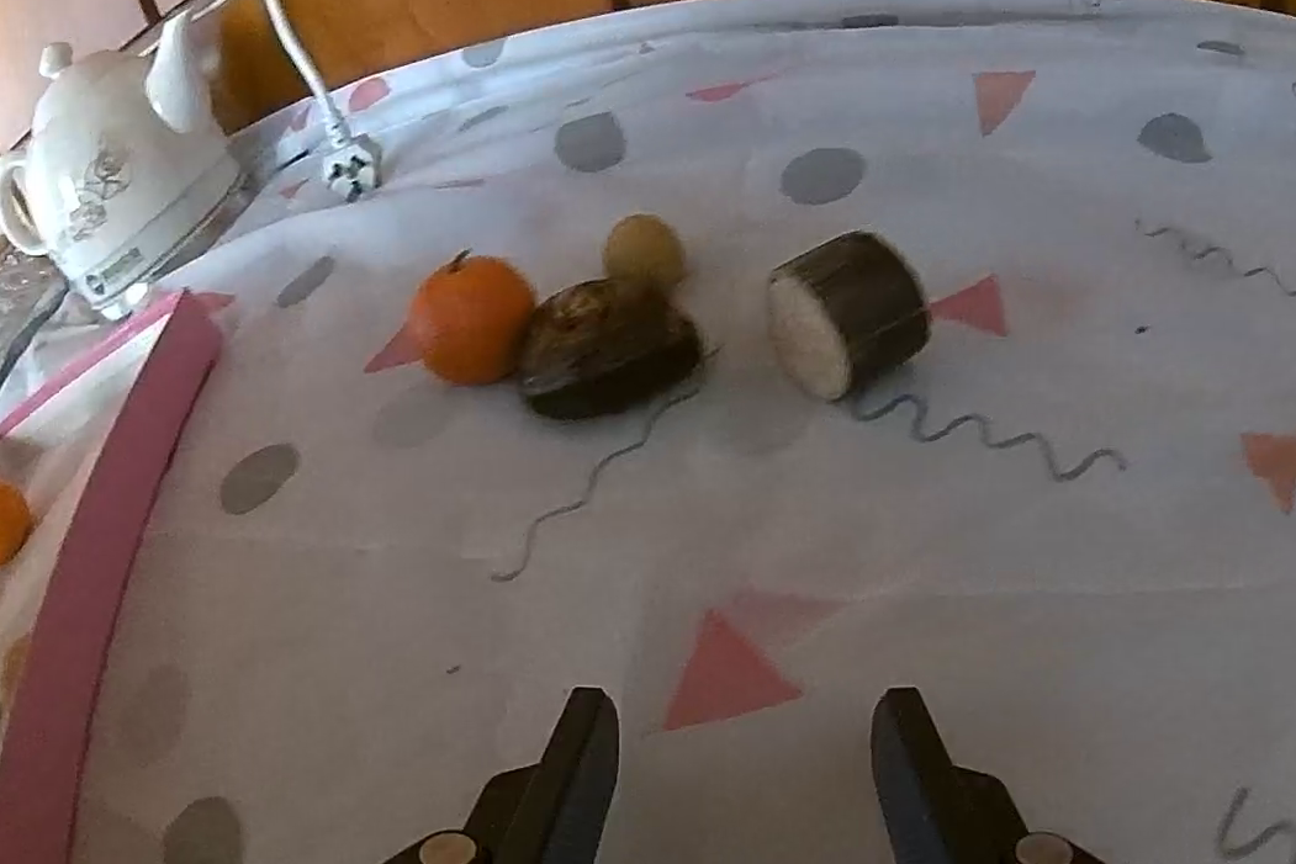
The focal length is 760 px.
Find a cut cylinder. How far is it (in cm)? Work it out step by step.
Location: (847, 311)
Opposite edges: (813, 247), (879, 380)
Apparent size = sqrt((879 - 813)**2 + (380 - 247)**2) = 148 px
Actual size ~ 3.5 cm
Distance from the camera = focal length * actual size / apparent size = 760 * 3.5 / 148 = 18.0 cm
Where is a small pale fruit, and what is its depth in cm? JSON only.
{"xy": [646, 249], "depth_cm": 21.2}
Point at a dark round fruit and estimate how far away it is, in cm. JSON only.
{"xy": [607, 348], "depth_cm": 17.8}
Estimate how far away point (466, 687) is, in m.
0.147
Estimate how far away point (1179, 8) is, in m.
0.288
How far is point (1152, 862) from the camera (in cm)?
10.3
